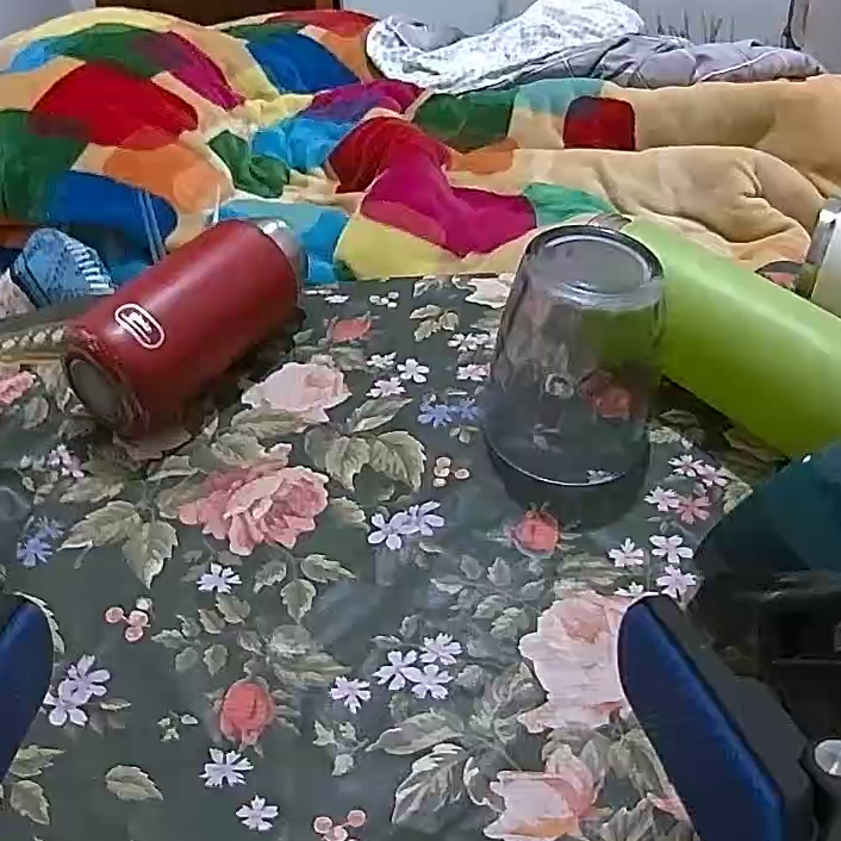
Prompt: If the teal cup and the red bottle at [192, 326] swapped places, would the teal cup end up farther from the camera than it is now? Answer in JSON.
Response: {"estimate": "yes"}

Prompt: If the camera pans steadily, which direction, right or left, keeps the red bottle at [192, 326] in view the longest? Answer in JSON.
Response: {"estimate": "left"}

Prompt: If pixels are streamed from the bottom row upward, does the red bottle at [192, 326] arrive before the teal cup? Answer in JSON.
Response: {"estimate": "no"}

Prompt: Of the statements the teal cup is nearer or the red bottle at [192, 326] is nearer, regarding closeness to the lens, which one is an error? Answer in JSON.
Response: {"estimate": "the red bottle is nearer"}

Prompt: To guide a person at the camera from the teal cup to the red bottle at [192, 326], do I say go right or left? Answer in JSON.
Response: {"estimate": "left"}

